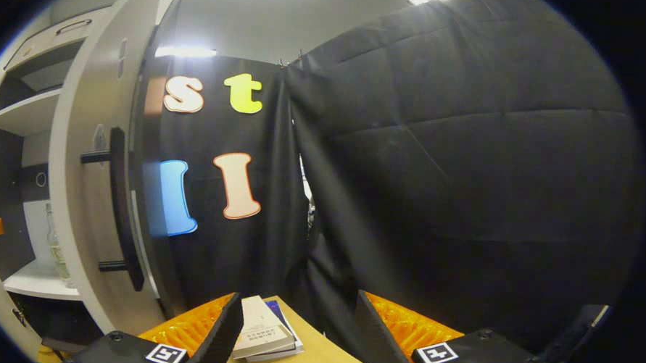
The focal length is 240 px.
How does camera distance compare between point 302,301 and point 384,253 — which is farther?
point 302,301

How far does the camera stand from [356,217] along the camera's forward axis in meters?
0.832

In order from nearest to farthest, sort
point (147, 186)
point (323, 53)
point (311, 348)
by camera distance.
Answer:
point (147, 186)
point (311, 348)
point (323, 53)

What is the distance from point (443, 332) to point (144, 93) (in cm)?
48.2

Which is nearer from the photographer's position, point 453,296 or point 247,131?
point 453,296

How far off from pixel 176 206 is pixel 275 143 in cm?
57.2

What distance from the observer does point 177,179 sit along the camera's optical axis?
2.282ft

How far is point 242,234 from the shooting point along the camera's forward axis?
89.1 cm

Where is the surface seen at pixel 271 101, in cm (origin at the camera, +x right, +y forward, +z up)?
(-25.8, 111.1, 48.2)

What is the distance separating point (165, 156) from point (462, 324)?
1222mm

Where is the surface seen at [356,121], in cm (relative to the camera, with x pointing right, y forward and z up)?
(12.3, 79.6, 24.6)

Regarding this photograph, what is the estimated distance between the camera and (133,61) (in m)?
0.247

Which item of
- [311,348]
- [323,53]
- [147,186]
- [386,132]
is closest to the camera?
[147,186]

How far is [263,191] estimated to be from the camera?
3.286 ft

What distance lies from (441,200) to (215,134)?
2.915 feet

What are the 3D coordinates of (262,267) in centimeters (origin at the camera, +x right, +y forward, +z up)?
(-26.5, 93.2, -43.7)

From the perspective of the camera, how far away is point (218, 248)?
0.807m

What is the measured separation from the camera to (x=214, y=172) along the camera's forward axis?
855 mm

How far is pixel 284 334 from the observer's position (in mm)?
467

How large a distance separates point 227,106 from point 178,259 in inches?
30.30

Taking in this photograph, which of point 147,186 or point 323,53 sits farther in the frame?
point 323,53

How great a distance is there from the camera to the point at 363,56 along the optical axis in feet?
2.448

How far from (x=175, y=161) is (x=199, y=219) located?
0.874 feet
